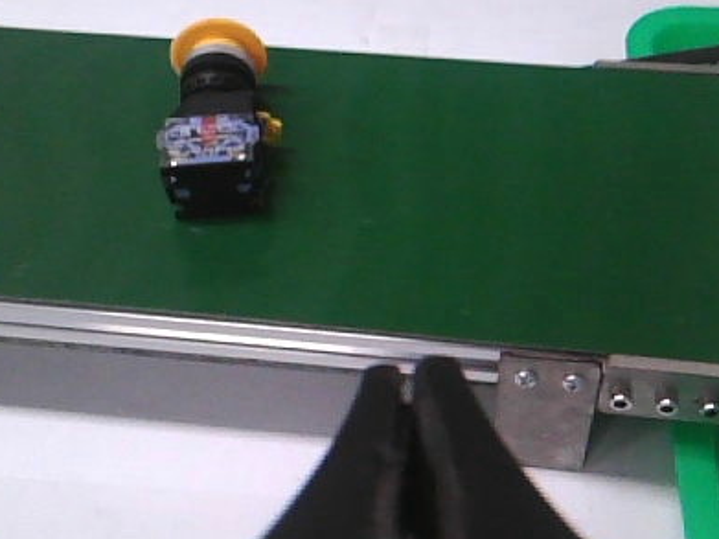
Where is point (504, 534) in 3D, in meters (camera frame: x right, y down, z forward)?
(0.012, 0.022, 0.076)

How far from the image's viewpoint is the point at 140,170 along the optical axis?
36.0cm

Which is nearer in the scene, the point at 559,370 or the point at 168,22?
the point at 559,370

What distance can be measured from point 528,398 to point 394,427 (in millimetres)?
226

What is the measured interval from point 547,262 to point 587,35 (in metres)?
0.24

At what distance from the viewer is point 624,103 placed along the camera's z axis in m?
0.37

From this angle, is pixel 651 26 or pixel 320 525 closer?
pixel 320 525

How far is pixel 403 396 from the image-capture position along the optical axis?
0.338ft

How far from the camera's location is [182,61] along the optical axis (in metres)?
0.37

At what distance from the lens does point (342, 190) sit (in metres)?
0.35

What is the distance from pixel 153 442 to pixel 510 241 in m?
0.16

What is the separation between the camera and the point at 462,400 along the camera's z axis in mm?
102

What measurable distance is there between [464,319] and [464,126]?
9.8 centimetres

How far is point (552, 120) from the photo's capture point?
14.48 inches

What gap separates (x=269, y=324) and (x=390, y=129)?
0.342ft

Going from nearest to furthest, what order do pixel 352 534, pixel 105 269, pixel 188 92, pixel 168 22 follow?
pixel 352 534 < pixel 105 269 < pixel 188 92 < pixel 168 22

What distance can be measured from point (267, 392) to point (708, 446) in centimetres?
16.2

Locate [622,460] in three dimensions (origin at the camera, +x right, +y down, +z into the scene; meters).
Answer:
(0.100, 0.072, 0.347)

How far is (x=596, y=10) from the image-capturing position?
52.8cm

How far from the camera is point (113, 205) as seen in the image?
0.35 meters

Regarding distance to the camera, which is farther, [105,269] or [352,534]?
[105,269]

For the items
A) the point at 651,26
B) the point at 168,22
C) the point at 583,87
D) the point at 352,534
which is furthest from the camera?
the point at 168,22

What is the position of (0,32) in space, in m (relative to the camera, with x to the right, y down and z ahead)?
(-0.164, -0.109, 0.420)
